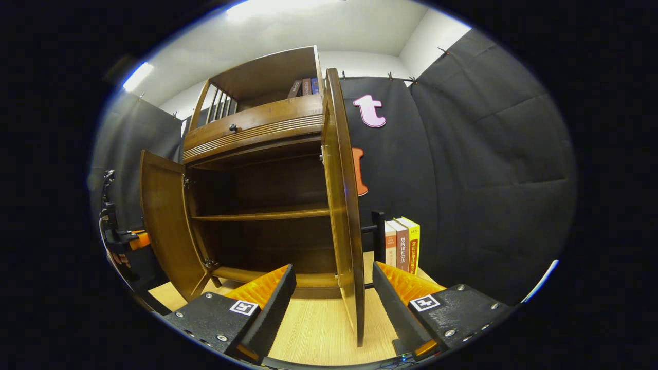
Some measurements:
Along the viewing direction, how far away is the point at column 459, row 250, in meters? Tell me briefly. That's 0.745 m.
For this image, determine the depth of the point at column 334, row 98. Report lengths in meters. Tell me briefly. 0.149 m from the camera.
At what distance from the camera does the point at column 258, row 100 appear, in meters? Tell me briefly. Looks like 0.891 m.
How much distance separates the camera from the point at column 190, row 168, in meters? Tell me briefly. Somewhere near 0.497 m.
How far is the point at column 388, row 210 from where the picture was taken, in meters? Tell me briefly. Somewhere near 0.991 m.
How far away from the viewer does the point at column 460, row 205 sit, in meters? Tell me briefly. Roughly 0.766 m from the viewpoint.
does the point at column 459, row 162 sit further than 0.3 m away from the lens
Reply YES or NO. YES
